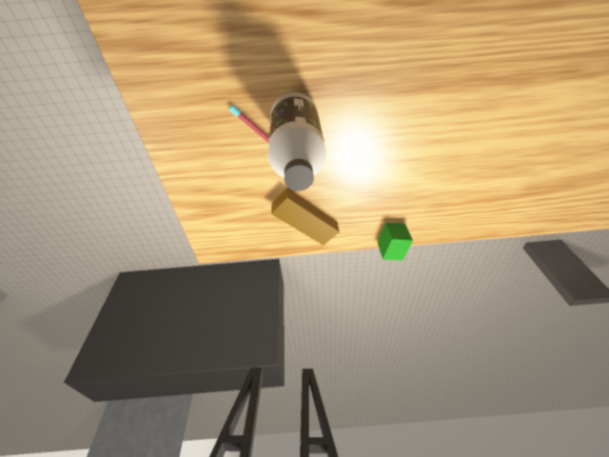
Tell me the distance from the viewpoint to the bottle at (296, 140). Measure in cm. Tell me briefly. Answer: Estimated at 30.7 cm.
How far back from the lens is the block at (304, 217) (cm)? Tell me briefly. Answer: Close to 49.5 cm.
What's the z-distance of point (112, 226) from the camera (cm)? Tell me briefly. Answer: About 144.8 cm from the camera.
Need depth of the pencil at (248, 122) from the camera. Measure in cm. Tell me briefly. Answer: It's 40.3 cm away.
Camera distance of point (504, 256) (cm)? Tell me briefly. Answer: It's roughly 176.1 cm from the lens.
